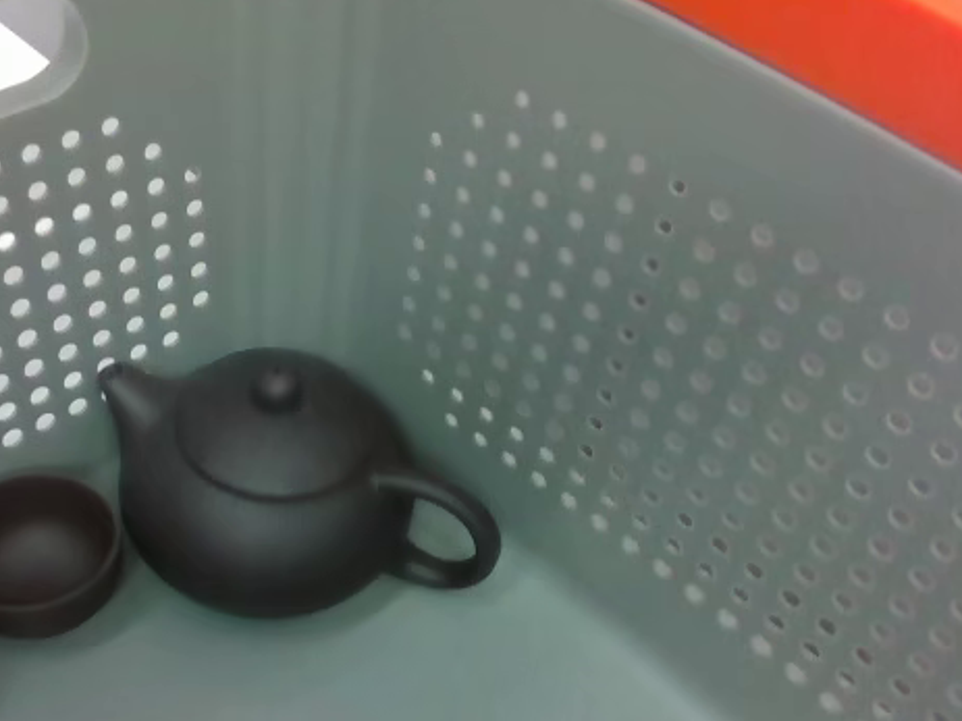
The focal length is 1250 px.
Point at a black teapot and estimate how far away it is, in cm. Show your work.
Position in the image: (281, 505)
Edge pixels: (120, 504), (411, 456)
Size in pixels = √((411 − 120)² + (504 − 456)²) = 295 px
True size ≈ 8.2 cm
Distance = focal length × true size ÷ size in pixels = 1250 × 8.2 ÷ 295 = 34.7 cm
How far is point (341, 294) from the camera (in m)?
0.352
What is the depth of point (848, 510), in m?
0.267
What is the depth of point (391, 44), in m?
0.295
